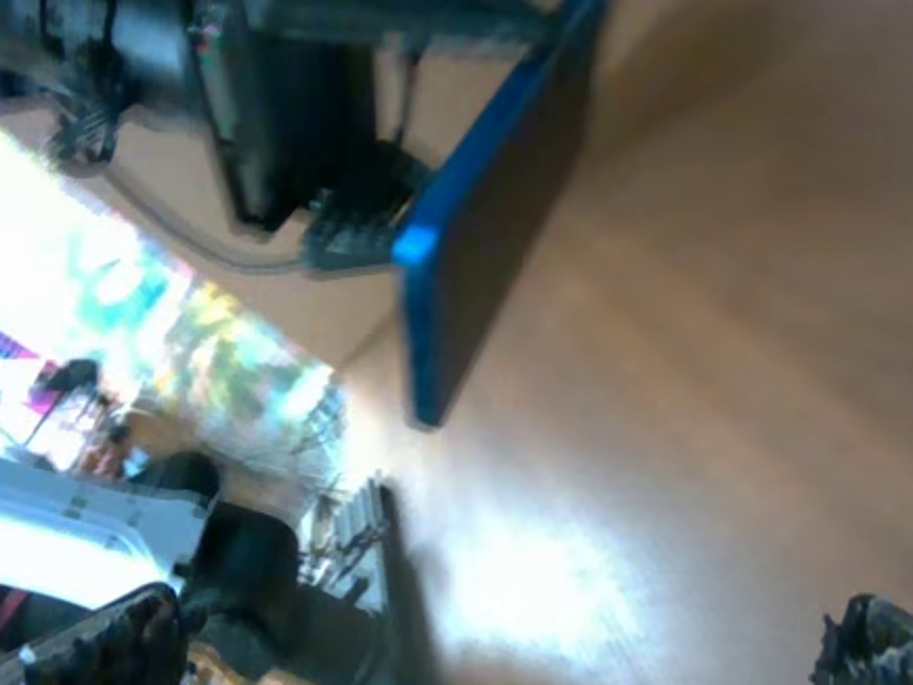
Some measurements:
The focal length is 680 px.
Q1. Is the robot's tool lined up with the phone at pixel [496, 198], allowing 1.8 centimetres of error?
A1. No

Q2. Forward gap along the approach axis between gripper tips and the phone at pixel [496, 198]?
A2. Around 11.1 centimetres

